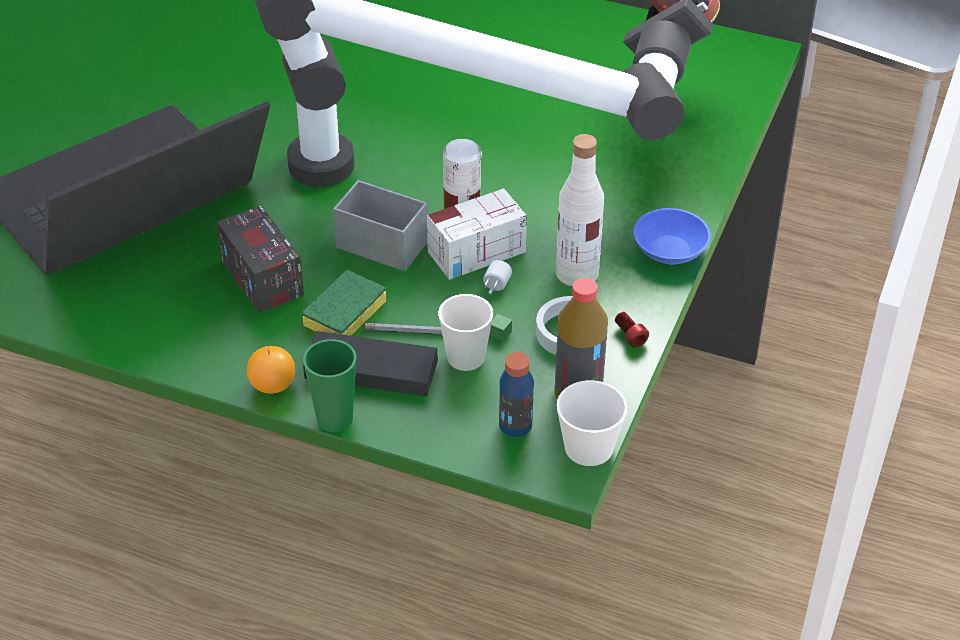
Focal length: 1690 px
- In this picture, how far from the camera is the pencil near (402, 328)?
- 7 feet.
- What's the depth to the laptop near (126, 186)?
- Close to 7 feet.
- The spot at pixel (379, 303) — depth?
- 7 feet or so.
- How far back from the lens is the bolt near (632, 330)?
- About 7 feet from the camera.
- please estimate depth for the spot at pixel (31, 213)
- That's 8 feet.
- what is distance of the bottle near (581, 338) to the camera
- Approximately 7 feet.
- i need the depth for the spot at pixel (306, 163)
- Its depth is about 8 feet.
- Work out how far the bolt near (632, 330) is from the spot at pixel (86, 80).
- Close to 3 feet.
